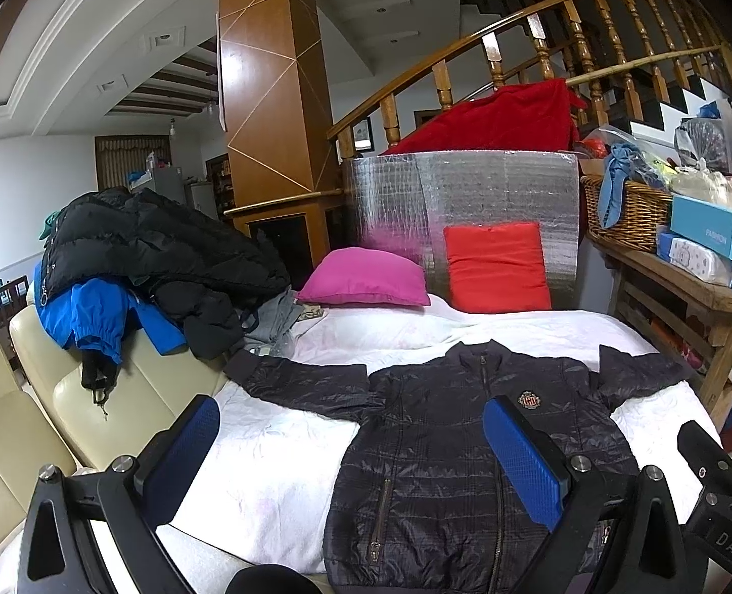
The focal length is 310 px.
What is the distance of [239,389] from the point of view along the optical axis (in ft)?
2.484

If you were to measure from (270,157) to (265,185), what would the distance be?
0.118 metres

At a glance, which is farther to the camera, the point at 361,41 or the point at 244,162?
the point at 361,41

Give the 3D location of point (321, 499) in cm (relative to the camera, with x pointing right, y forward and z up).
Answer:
(-6.8, 42.1, -32.6)

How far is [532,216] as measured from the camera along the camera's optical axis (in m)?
1.142

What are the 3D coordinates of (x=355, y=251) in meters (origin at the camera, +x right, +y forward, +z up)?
(-0.038, 1.109, 0.163)

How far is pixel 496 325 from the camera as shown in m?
0.920

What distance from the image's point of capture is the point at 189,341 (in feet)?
2.218

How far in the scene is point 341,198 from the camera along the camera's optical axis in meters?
1.323

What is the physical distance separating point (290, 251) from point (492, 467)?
1061 mm

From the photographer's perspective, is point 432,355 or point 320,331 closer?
point 432,355

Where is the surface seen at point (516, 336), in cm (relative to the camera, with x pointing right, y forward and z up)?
(44.4, 83.4, -11.3)

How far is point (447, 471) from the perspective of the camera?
42.3 centimetres

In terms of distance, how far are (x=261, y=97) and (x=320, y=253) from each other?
2.361 feet

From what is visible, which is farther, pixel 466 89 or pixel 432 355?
pixel 466 89

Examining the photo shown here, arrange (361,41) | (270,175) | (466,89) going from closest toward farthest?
(270,175)
(361,41)
(466,89)

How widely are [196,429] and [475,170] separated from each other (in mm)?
1297

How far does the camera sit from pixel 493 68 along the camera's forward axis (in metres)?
1.017

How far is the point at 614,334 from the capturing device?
0.744 meters

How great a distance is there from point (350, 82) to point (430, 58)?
374.6cm

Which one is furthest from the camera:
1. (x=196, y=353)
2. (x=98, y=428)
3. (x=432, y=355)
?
(x=432, y=355)

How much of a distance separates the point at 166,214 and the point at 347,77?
14.723ft

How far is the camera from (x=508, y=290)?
1.062 meters
